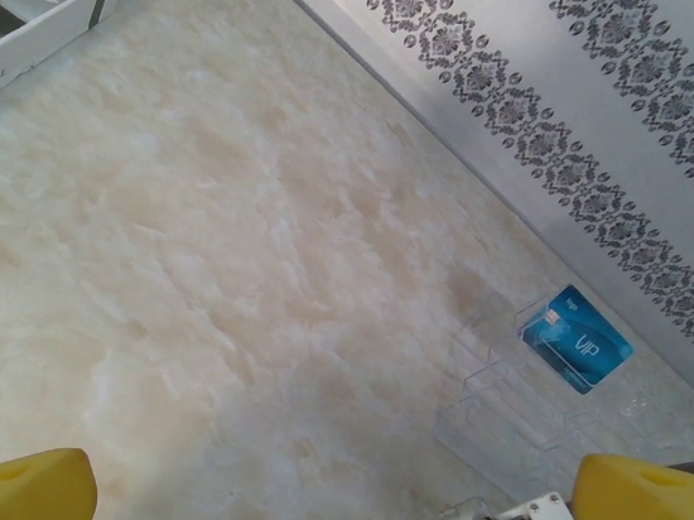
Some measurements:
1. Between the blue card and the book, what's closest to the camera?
The nearer one is the book.
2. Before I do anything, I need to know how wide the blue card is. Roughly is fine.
Roughly 0.06m.
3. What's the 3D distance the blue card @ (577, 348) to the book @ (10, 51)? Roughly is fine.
Best guess: 0.43m.
